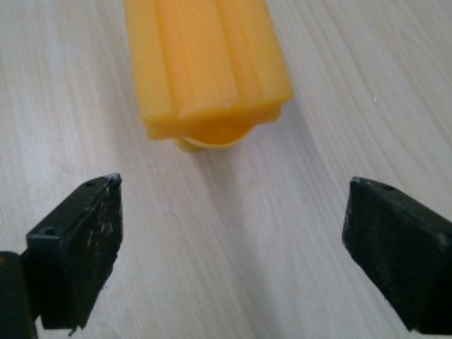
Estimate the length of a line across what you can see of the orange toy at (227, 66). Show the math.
True size ≈ 6.9 cm
Endpoints: (135, 79), (283, 59)
Size in the image = √((283 − 135)² + (79 − 59)²) = 149 px
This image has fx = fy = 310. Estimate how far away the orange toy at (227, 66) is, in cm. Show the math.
Distance from the camera = focal length × true size / size in the image = 310 × 6.9 / 149 = 14.4 cm
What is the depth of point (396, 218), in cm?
7.5
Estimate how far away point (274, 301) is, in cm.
19.7
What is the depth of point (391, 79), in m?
0.243
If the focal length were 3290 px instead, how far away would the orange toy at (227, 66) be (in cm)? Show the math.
Distance from the camera = focal length × true size / size in the image = 3290 × 6.9 / 149 = 152.4 cm
